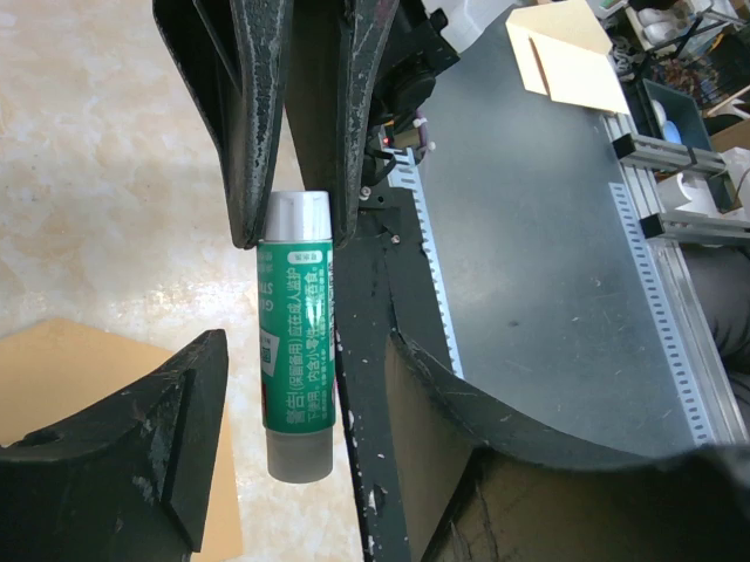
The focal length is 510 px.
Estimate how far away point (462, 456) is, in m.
0.070
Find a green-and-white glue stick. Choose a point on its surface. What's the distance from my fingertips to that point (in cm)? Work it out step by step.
Where the fingertips would meet: at (302, 347), depth ≈ 14.9 cm
Green-and-white glue stick: at (295, 246), depth ≈ 11.9 cm
Ahead = object depth − fingertip depth = 11.9 − 14.9 = -3.0 cm
Right of the fingertips ≈ -0.2 cm
Down from the fingertips ≈ -2.7 cm
Distance = √(ahead² + right² + down²) = √((-3.0)² + (-0.2)² + (-2.7)²) = 4.0 cm
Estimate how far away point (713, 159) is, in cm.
81.4
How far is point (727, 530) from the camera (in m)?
0.031
